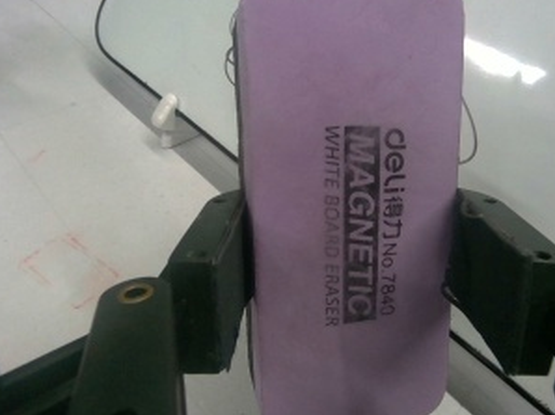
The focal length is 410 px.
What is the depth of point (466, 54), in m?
0.173
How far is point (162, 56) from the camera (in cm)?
26.2
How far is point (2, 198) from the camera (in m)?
0.224
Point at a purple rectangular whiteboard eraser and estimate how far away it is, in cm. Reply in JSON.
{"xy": [349, 45], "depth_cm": 8.0}
